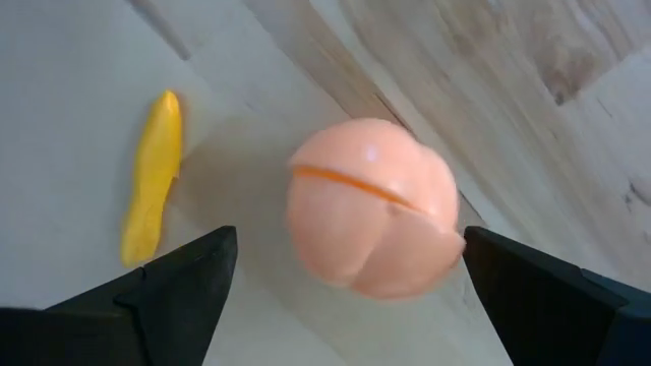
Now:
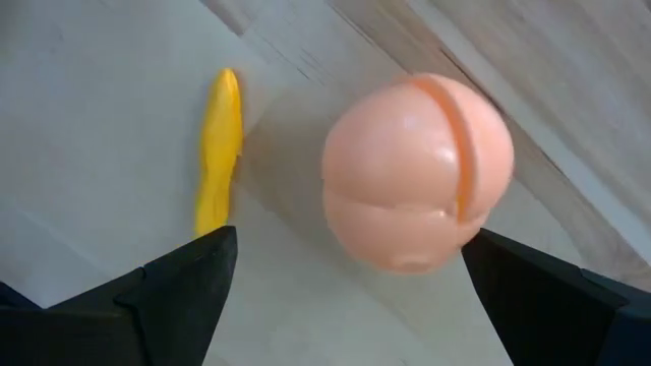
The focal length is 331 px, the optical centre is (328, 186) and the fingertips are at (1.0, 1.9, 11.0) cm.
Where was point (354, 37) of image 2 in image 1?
[299, 75]
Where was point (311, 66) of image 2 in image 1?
[256, 97]
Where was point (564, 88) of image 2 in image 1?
[480, 141]
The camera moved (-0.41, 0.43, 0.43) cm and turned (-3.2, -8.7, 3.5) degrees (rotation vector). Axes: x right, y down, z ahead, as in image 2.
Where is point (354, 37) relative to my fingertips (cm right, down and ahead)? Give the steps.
Match in image 1: (299, 75)
Lens distortion: small
Corrected for the turn = (299, 75) rotated by (3.2, 8.7, -3.5) degrees = (342, 55)
Parallax in y = 55 − 37 = 18 px
Pixels from centre = 55 − 186 = -131 px
Depth = (focal length × move down − pixels from centre × move ahead) / parallax = (331 × 0.43 − (-131) × 0.43) / 18 = (142.33 − (-56.33)) / 18 = 198.66 / 18 = 11.0 cm
Right of the camera = (x − centre x) × depth / focal length = (354 − 328) × 11.0 / 331 = 0.9 cm
Down from the camera = (y − centre y) × depth / focal length = (37 − 186) × 11.0 / 331 = -5.0 cm
Offset = (right, down, depth) − fingertips = (0.9, -5.0, 11.0) − (1.0, 1.9, 11.0) = (-0.1, -6.9, 0.0) cm
Would closing now pinch that exact spot? no
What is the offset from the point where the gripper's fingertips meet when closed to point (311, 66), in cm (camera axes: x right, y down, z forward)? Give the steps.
Match in image 1: (256, 97)
Lens distortion: small
Corrected for the turn = (256, 97) rotated by (3.2, 8.7, -3.5) degrees = (301, 82)
Parallax in y = 82 − 66 = 16 px
Pixels from centre = 82 − 186 = -104 px
Depth = (focal length × move down − pixels from centre × move ahead) / parallax = (331 × 0.43 − (-104) × 0.43) / 16 = (142.33 − (-44.72)) / 16 = 187.05 / 16 = 11.7 cm
Right of the camera = (x − centre x) × depth / focal length = (311 − 328) × 11.7 / 331 = -0.6 cm
Down from the camera = (y − centre y) × depth / focal length = (66 − 186) × 11.7 / 331 = -4.2 cm
Offset = (right, down, depth) − fingertips = (-0.6, -4.2, 11.7) − (1.0, 1.9, 11.0) = (-1.6, -6.1, 0.7) cm
Would closing now pinch that exact spot? no
